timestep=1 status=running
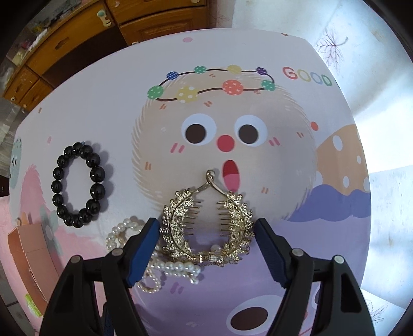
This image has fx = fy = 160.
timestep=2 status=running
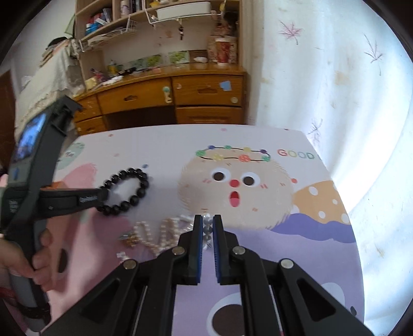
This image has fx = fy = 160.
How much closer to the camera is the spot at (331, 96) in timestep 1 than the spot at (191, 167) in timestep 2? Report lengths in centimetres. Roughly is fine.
11 centimetres.

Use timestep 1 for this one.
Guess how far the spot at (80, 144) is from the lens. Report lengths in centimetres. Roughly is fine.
13 centimetres.

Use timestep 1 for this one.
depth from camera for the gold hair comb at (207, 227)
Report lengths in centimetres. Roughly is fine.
13 centimetres.

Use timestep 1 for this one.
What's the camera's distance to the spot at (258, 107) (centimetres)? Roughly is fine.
14 centimetres.

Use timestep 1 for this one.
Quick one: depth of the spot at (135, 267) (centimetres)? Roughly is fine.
7 centimetres.

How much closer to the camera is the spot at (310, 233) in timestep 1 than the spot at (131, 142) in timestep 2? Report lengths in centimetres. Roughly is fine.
19 centimetres.

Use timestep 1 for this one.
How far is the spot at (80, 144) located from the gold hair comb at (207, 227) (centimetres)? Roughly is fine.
16 centimetres.

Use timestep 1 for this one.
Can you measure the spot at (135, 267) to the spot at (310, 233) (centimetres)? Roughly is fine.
15 centimetres.

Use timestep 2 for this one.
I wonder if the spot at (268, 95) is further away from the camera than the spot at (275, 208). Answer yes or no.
Yes.

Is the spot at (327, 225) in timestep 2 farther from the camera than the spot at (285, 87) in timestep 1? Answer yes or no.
Yes.

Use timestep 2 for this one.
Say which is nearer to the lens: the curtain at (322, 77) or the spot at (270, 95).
The curtain at (322, 77).

